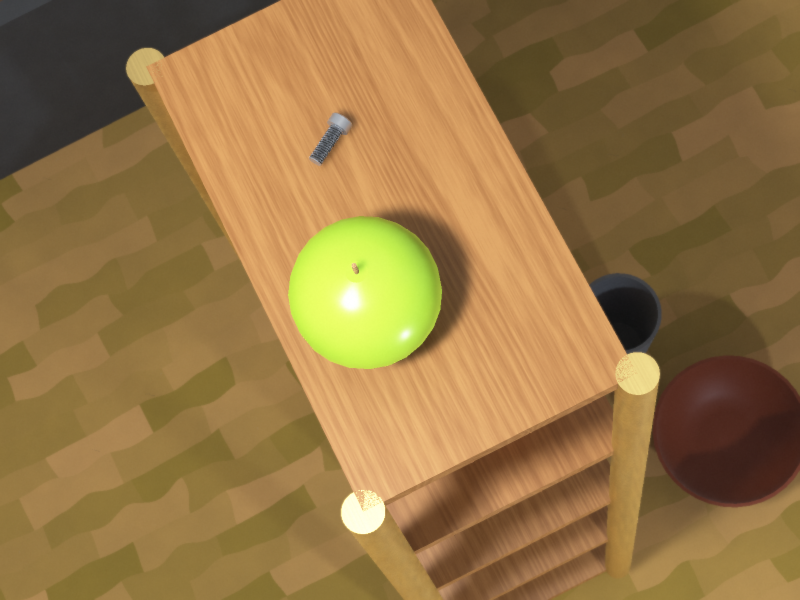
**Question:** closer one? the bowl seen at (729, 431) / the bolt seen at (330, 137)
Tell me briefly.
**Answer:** It's the bolt.

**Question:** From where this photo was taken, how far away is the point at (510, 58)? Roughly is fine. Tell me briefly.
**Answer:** 168 cm, roughly.

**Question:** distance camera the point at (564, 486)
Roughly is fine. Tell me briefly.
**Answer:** Roughly 122 cm.

